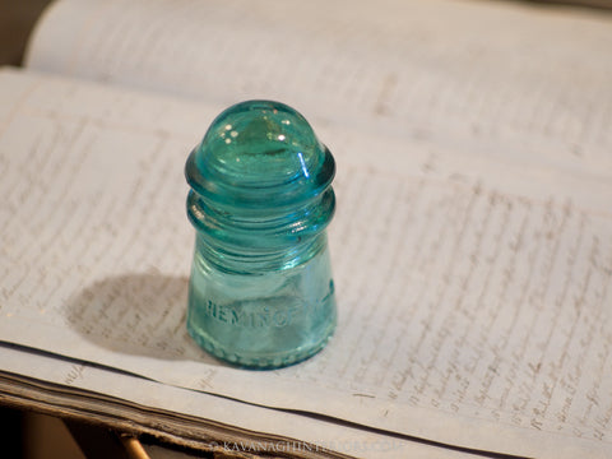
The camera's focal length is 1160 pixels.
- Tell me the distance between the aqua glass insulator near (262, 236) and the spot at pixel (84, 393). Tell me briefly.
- Estimated: 8.6 cm.
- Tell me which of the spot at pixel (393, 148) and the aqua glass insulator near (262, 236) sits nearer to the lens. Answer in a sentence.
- The aqua glass insulator near (262, 236) is nearer the lens.
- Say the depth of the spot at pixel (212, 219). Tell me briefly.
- 40.0 cm, roughly.
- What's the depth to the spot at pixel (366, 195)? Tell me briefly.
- Maybe 50.2 cm.
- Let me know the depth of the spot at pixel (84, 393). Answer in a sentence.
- The depth is 41.0 cm.
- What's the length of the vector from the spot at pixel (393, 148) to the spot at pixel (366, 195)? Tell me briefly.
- Straight line: 2.7 cm.
